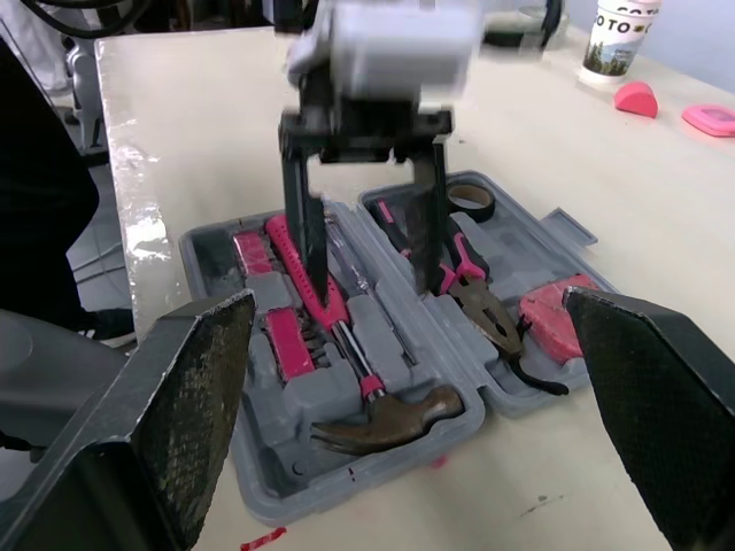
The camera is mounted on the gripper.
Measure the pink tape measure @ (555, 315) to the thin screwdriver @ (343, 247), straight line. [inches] 5.5 in
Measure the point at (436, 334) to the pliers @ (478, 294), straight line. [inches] 1.7 in
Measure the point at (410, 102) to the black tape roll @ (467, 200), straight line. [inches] 6.9 in
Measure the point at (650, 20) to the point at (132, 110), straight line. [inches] 23.5 in
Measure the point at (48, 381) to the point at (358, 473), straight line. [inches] 11.5 in
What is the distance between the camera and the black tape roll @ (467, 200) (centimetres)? 35.3 cm
